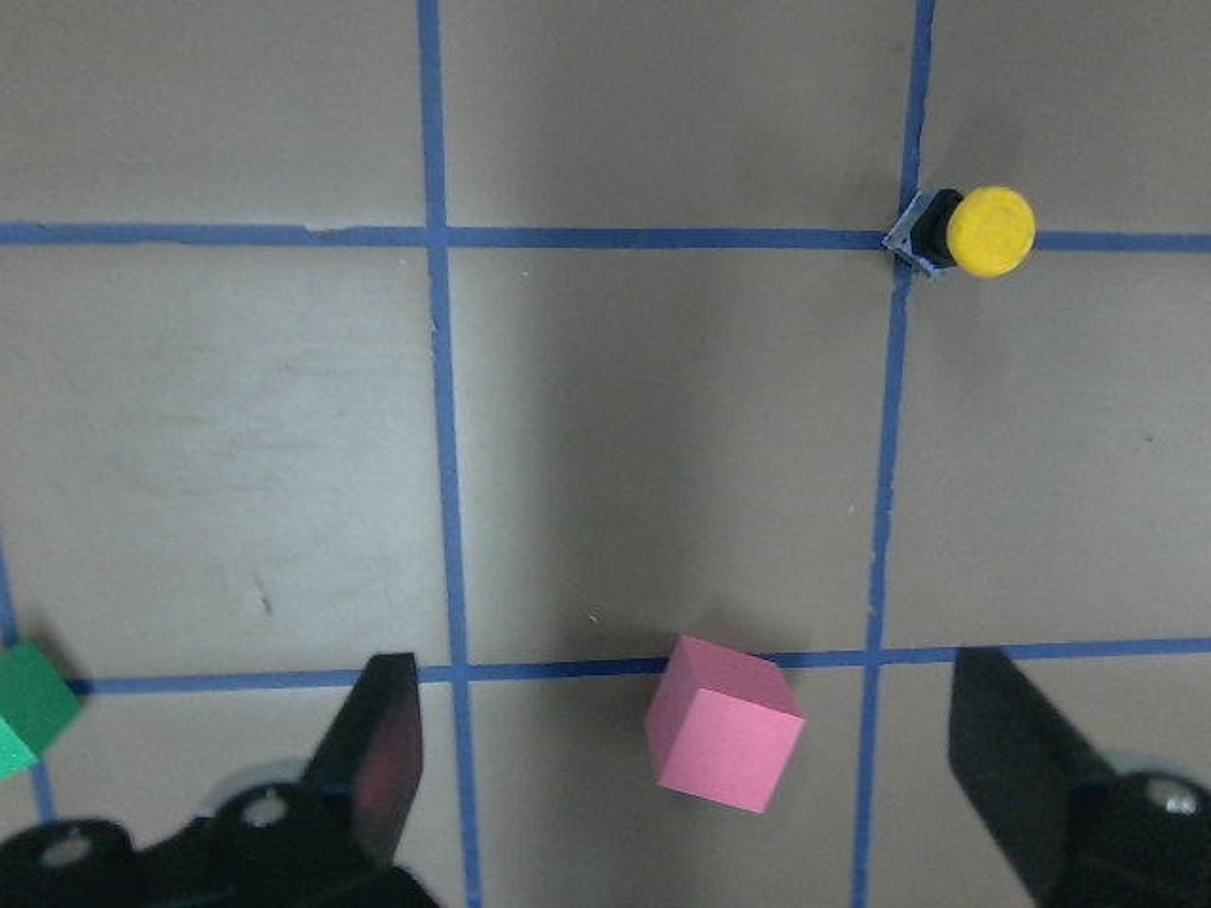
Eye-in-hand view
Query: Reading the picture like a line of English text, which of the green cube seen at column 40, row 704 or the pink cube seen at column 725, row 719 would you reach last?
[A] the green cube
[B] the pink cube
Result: B
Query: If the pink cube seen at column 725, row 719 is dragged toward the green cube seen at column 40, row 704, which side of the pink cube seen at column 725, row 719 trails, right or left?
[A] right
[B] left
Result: A
